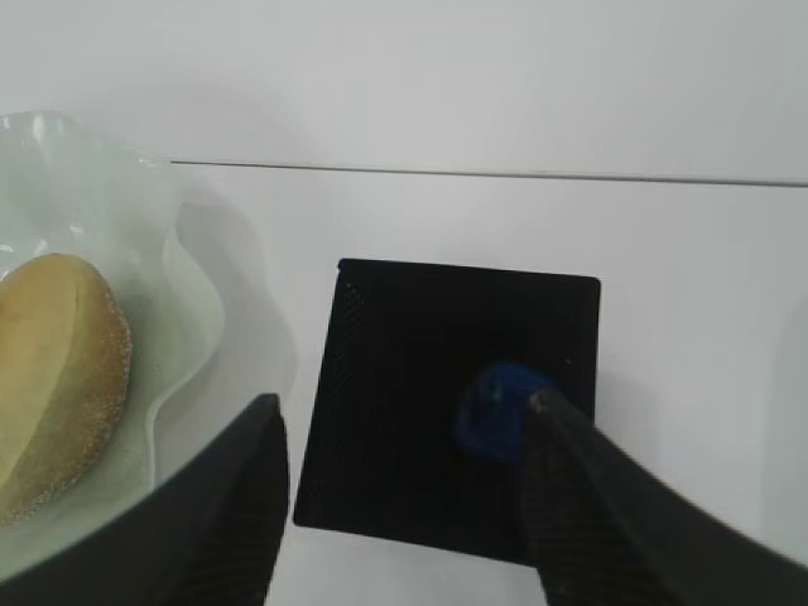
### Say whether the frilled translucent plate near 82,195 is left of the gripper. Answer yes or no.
yes

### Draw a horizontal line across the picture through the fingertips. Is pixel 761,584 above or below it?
below

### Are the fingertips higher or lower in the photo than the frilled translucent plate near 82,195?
lower

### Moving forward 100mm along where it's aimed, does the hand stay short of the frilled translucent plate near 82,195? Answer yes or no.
yes

